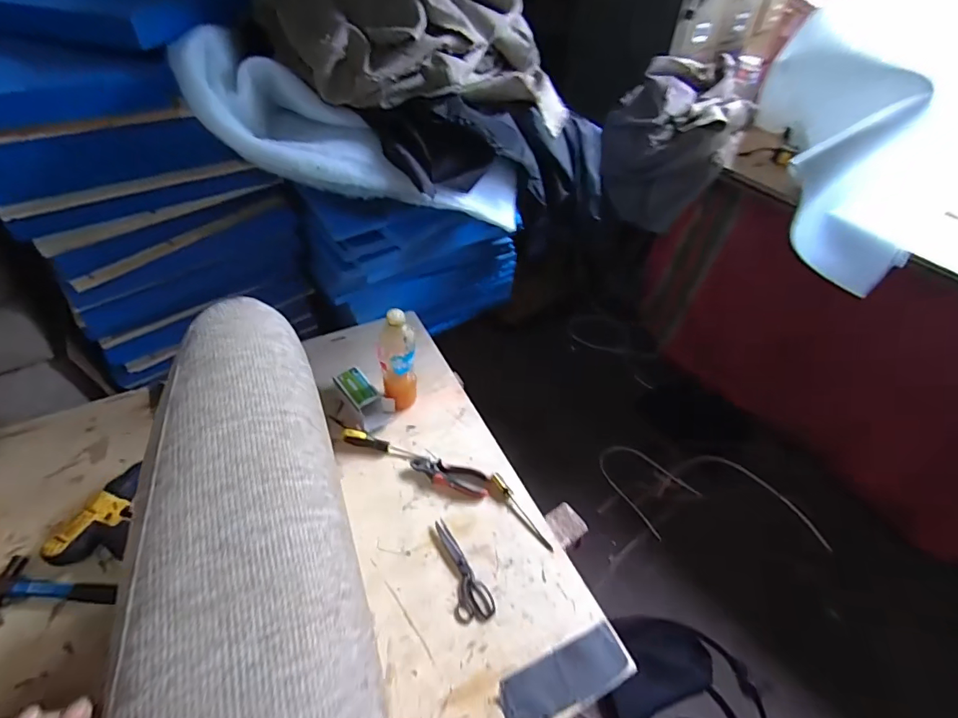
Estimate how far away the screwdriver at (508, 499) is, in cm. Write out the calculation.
Edge pixels: (490, 475), (552, 552)
Physical size across the line of sight ≈ 20.4 cm
Size in the image = √((552 − 490)² + (552 − 475)²) = 99 px
Focal length ≈ 460 px
Distance = focal length × physical size ÷ size in the image = 460 × 20.4 ÷ 99 = 94.8 cm
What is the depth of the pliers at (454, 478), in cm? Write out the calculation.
Edge pixels: (409, 464), (489, 487)
Physical size across the line of sight ≈ 17.6 cm
Size in the image = √((489 − 409)² + (487 − 464)²) = 83 px
Distance = focal length × physical size ÷ size in the image = 460 × 17.6 ÷ 83 = 97.5 cm
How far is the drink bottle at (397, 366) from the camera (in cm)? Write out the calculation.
Edge pixels: (394, 308), (399, 412)
Physical size across the line of sight ≈ 22.4 cm
Size in the image = √((399 − 394)² + (412 − 308)²) = 104 px
Distance = focal length × physical size ÷ size in the image = 460 × 22.4 ÷ 104 = 99.1 cm
